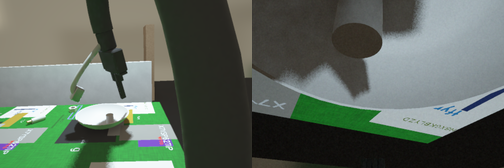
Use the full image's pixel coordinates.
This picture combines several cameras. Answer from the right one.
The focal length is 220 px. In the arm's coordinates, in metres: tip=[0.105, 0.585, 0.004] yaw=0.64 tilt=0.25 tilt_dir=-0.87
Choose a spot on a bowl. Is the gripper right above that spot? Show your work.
Bowl: pixel (426, 26)
Going straight down, the gripper lands at: (375, 83)
Gap right in the image ≈ 0.031 m
Gap up in the image ≈ 0.035 m
Image right, in the arm's axes = (cos(yaw), sin(yaw)) = (cos(0.64), sin(0.64)) = (0.802, 0.597)
Image up, in the arm's axes = (-sin(yaw), cos(yaw)) = (-0.597, 0.802)
Move = gap right * image right + gap up * image up = 0.031 * (0.802, 0.597) + 0.035 * (-0.597, 0.802) = (0.004, 0.047) m
New position = tip + move = (0.105, 0.585) + (0.004, 0.047) = (0.109, 0.632) m
Length of the move = sqrt(0.004^2 + 0.047^2) = 0.047 m
Lined up (within 0.02 m)? 0.047 >= 0.02, so no
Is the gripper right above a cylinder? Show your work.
Cylinder: pixel (358, 22)
Going straight down, the gripper lands at: (375, 83)
Gap right in the image ≈ -0.003 m
Gap up in the image ≈ 0.061 m
Image right, in the arm's axes = (cos(yaw), sin(yaw)) = (cos(0.64), sin(0.64)) = (0.802, 0.597)
Image up, in the arm's axes = (-sin(yaw), cos(yaw)) = (-0.597, 0.802)
Move = gap right * image right + gap up * image up = -0.003 * (0.802, 0.597) + 0.061 * (-0.597, 0.802) = (-0.039, 0.047) m
New position = tip + move = (0.105, 0.585) + (-0.039, 0.047) = (0.066, 0.632) m
Length of the move = sqrt((-0.039)^2 + 0.047^2) = 0.061 m
Lined up (within 0.02 m)? 0.061 >= 0.02, so no
